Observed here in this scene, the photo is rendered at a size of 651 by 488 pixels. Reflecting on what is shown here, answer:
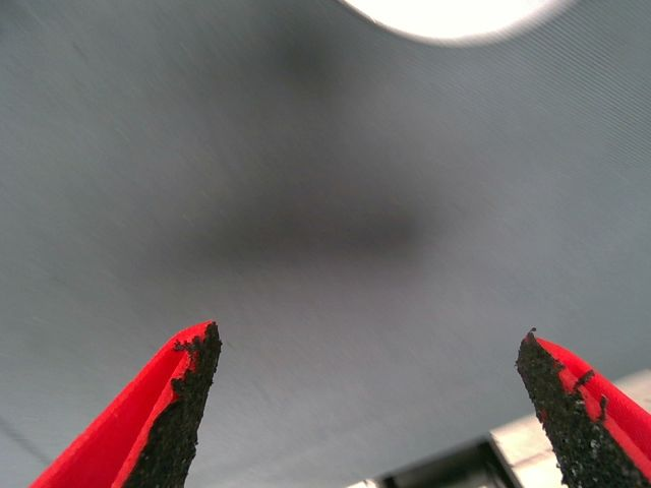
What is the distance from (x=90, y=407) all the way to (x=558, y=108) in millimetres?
243

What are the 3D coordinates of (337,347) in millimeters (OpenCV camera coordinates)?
(2, 49, 199)

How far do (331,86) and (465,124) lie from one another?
56mm

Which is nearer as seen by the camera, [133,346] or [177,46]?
[177,46]

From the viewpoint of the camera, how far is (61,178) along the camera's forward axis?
0.13m

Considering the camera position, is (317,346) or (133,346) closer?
(133,346)

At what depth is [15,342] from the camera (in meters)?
0.16

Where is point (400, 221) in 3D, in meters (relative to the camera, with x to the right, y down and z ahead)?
(0.029, -0.012, 0.169)

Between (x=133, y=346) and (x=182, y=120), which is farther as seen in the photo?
(x=133, y=346)

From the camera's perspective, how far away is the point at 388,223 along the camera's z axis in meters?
0.17

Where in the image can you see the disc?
(447,11)

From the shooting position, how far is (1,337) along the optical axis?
15.5cm

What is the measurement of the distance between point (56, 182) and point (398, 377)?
7.25 inches

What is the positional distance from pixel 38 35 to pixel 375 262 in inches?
5.47

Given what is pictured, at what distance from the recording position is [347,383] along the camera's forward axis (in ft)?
0.70

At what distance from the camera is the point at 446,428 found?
0.26 meters

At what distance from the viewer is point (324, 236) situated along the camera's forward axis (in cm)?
16.5

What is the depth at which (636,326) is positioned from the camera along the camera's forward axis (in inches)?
9.90
